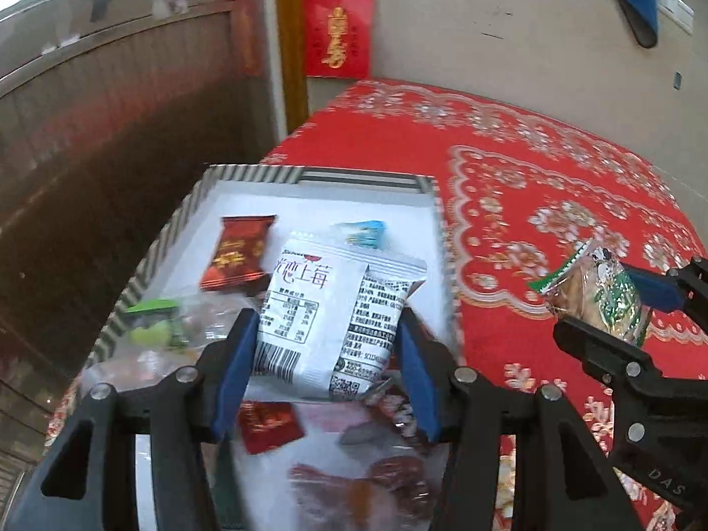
- If a background remover erased everything farther away than the nearer of the white snack packet located at x=334, y=317 and the red packet located at x=239, y=254, would the white snack packet located at x=334, y=317 survive?
- Yes
- Someone facing the camera is told to glance toward the green-capped jelly located at x=155, y=322. With 12 o'clock straight ahead, should they glance nearer 3 o'clock or 9 o'clock?
- 3 o'clock
- If the arm was aimed at the white snack packet located at x=334, y=317 but stopped at the green-capped jelly located at x=155, y=322, on which side of its target did it miss, right or left?
- Left
